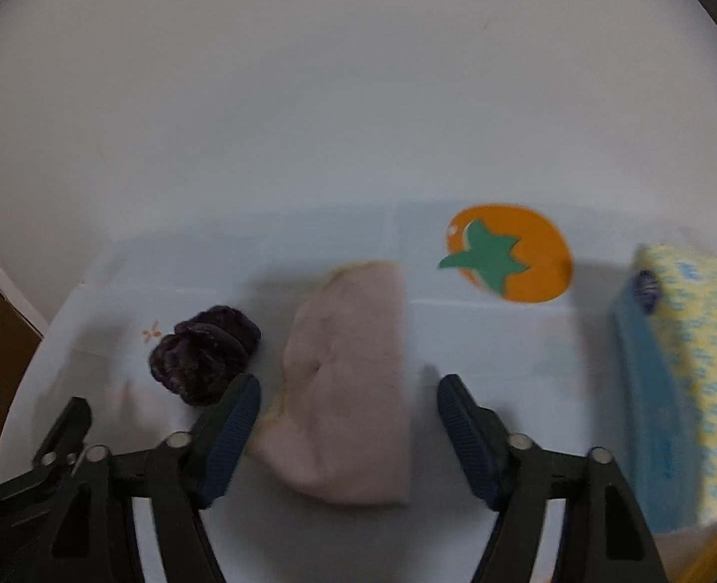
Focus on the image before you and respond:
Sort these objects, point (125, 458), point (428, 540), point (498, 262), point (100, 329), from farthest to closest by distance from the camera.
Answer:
point (100, 329) → point (498, 262) → point (428, 540) → point (125, 458)

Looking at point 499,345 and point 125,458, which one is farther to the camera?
point 499,345

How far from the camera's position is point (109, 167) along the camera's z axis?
0.714 feet

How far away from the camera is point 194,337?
0.139m

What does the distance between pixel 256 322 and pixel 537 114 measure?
227 mm

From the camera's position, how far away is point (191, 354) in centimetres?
13.6

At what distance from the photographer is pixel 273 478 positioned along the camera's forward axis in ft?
0.386

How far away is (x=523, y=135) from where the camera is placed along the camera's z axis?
0.165 metres

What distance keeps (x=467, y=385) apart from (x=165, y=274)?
255mm

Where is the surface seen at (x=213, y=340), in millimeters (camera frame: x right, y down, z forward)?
(-72, 25, 141)

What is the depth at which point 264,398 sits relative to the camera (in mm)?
146

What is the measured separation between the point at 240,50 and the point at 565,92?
0.683ft

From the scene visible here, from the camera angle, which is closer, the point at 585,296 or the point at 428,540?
the point at 428,540

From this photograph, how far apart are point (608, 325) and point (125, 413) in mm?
307

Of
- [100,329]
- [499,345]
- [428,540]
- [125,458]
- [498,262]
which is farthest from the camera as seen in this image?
[100,329]

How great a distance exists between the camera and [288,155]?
20.8 centimetres

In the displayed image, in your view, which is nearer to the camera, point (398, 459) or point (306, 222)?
point (398, 459)

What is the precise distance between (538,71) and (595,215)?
132mm

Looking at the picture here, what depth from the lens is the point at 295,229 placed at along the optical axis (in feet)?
0.784

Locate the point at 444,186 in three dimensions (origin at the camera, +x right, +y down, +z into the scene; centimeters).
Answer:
(6.4, -7.7, 21.2)

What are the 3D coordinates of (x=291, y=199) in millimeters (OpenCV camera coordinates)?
(-55, -76, 242)

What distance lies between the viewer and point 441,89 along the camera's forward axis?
154 mm

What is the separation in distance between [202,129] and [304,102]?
0.086 meters
